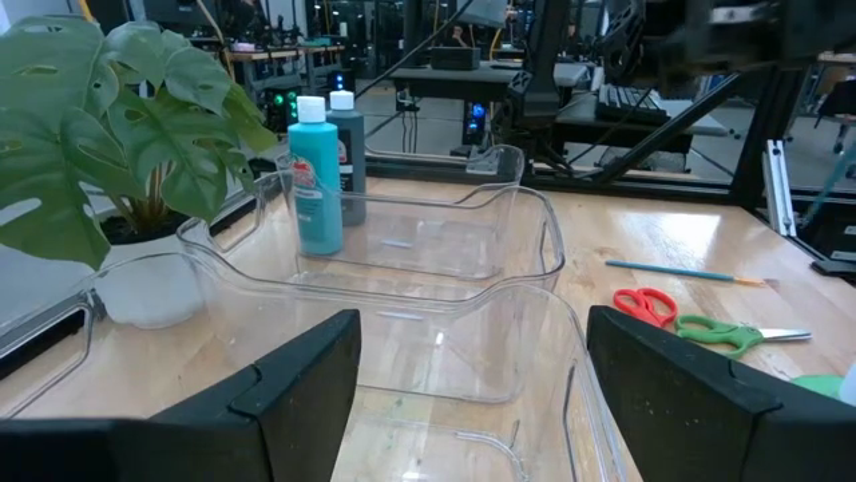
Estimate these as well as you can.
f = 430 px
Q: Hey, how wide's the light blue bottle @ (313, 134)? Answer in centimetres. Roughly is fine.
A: Around 4cm across.
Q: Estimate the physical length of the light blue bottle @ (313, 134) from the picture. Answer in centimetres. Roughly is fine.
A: close to 17cm
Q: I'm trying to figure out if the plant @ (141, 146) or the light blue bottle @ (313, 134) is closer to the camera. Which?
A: That's the plant.
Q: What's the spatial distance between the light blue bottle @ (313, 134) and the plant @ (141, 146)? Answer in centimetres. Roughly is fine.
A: ~19cm
